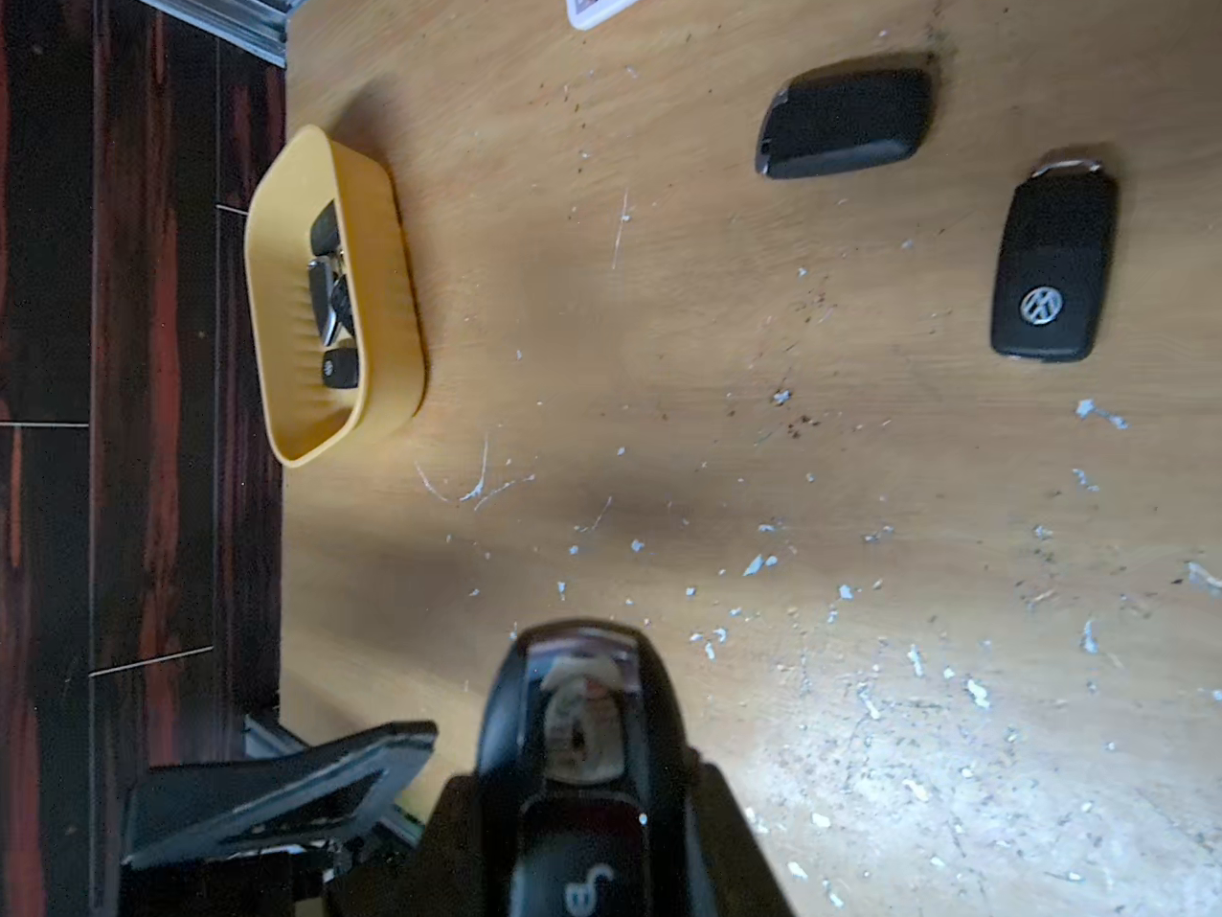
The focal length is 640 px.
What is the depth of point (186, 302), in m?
0.683
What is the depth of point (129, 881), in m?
0.151
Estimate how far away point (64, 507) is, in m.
0.608
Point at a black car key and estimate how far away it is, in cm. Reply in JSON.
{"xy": [1061, 216], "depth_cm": 23.4}
